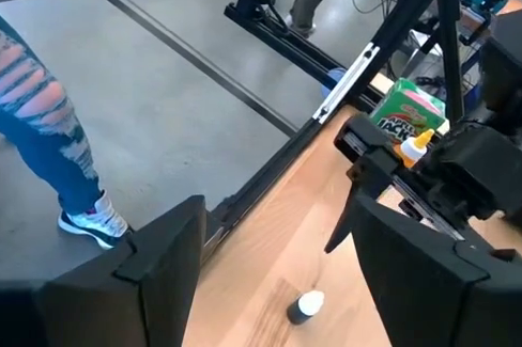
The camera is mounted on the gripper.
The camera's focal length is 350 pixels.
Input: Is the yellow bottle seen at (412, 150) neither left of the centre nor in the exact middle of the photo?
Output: yes
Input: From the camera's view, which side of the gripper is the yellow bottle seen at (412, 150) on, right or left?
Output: right
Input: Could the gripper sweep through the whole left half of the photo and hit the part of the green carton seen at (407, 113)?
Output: no
